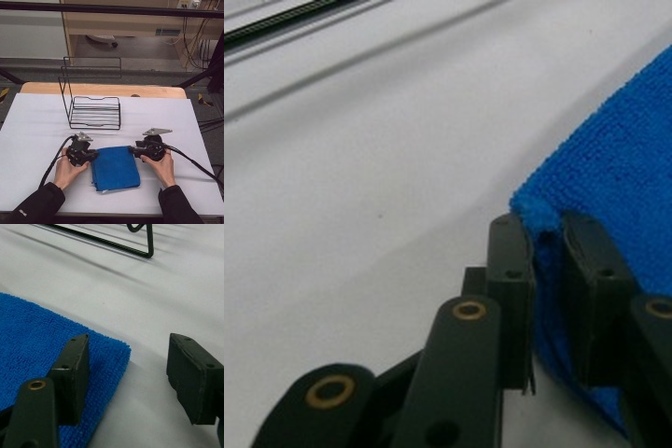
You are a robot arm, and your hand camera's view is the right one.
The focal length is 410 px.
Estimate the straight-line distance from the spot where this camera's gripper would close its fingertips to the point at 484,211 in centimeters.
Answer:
1.9

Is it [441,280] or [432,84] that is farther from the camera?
[432,84]

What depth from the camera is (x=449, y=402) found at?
0.163 ft

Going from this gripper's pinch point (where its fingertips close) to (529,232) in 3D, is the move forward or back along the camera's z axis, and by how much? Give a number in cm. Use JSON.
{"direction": "back", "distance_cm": 2.1}

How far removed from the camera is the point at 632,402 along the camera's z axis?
6.3 centimetres

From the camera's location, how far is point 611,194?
0.098 meters

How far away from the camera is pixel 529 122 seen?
0.132 meters

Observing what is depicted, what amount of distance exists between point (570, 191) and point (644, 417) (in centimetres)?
5.4

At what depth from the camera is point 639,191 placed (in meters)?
0.098

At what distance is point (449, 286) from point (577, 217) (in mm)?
39

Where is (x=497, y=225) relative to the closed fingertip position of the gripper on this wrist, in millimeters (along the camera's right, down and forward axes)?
(-13, -6, -18)

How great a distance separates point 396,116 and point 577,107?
0.201 ft

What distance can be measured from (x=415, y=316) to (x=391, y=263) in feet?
0.051

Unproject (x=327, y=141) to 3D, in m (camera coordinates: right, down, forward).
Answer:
(-0.035, -0.025, 0.125)

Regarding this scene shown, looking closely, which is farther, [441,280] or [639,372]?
[441,280]

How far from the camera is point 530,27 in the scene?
15.0 centimetres

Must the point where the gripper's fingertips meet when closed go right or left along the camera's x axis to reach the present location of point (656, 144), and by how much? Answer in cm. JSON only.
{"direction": "right", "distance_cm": 3.1}

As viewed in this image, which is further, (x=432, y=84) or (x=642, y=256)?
(x=432, y=84)

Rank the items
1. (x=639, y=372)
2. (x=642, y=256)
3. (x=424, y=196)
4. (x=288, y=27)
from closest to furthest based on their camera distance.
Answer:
(x=639, y=372), (x=642, y=256), (x=424, y=196), (x=288, y=27)

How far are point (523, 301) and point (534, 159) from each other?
6.6 cm

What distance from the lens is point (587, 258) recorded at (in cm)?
7.3

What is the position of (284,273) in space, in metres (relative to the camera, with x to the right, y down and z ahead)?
(-0.041, 0.013, 0.108)

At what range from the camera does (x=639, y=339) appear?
0.057 meters

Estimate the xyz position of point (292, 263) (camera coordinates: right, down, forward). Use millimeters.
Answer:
(-40, 10, 109)

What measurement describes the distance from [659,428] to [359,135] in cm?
10.7

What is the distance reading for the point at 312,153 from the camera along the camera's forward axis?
123mm

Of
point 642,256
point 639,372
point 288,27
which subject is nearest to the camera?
point 639,372
